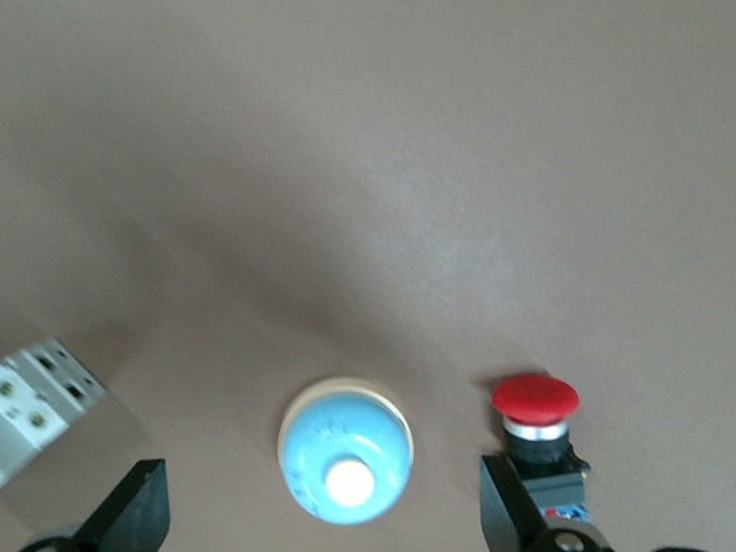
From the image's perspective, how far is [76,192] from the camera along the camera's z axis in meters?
0.236

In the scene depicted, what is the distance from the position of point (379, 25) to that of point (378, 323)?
136 millimetres

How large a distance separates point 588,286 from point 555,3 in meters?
0.132

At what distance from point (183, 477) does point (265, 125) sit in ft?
0.570

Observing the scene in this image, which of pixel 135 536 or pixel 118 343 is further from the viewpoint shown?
pixel 118 343

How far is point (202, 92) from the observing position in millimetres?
234

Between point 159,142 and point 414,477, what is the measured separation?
20.1 centimetres

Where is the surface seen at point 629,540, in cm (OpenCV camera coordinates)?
(13.7, 13.8, 27.9)

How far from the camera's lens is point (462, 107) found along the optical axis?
24.3 centimetres

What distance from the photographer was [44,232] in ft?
0.778

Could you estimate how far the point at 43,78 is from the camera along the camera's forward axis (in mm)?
227

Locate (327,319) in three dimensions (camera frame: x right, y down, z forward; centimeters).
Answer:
(-1.9, 2.0, 25.3)

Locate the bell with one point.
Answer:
(345,452)

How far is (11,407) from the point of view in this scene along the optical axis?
0.674ft

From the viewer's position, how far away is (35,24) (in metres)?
0.224

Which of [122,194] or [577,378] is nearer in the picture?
[122,194]

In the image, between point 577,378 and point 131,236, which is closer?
point 131,236

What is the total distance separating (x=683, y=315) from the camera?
0.866 feet
